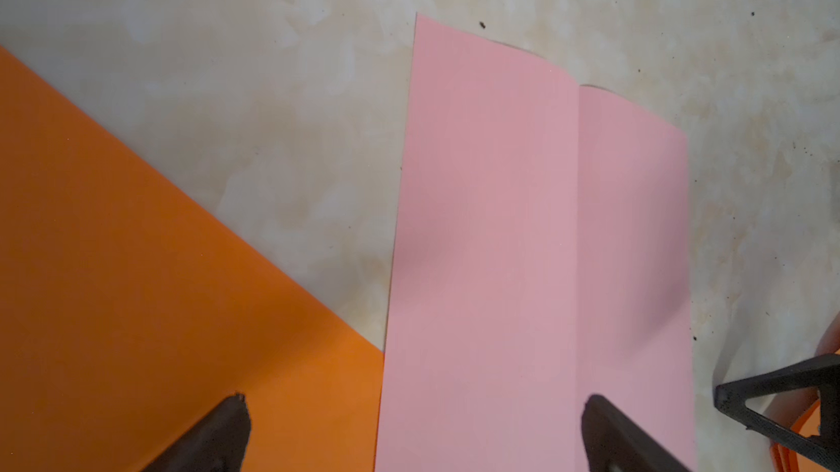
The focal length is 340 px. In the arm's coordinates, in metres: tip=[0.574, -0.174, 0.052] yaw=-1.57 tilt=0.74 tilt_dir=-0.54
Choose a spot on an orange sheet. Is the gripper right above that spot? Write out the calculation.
Orange sheet: pixel (111, 312)
Spot straight below the gripper: (376, 383)
Offset right in the picture ~ -0.080 m
Offset up in the picture ~ 0.028 m
Picture right, in the arm's axes = (cos(yaw), sin(yaw)) = (cos(-1.57), sin(-1.57)) = (0.001, -1.000)
Picture up, in the arm's axes = (-sin(yaw), cos(yaw)) = (1.000, 0.001)
Move = offset right * picture right + offset up * picture up = -0.080 * (0.001, -1.000) + 0.028 * (1.000, 0.001) = (0.028, 0.080) m
Target = tip + move = (0.574, -0.174) + (0.028, 0.080) = (0.602, -0.094) m
Length of the move = sqrt(0.028**2 + 0.080**2) = 0.085 m
Lined up (within 0.02 m)? 0.085 >= 0.02, so no
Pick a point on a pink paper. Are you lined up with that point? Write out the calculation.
Pink paper: pixel (541, 276)
Spot straight below the gripper: (376, 383)
Offset right in the picture ~ 0.083 m
Offset up in the picture ~ 0.037 m
Picture right, in the arm's axes = (cos(yaw), sin(yaw)) = (cos(-1.57), sin(-1.57)) = (0.001, -1.000)
Picture up, in the arm's axes = (-sin(yaw), cos(yaw)) = (1.000, 0.001)
Move = offset right * picture right + offset up * picture up = 0.083 * (0.001, -1.000) + 0.037 * (1.000, 0.001) = (0.037, -0.083) m
Target = tip + move = (0.574, -0.174) + (0.037, -0.083) = (0.611, -0.257) m
Length of the move = sqrt(0.037**2 + (-0.083)**2) = 0.091 m
Lined up (within 0.02 m)? 0.091 >= 0.02, so no
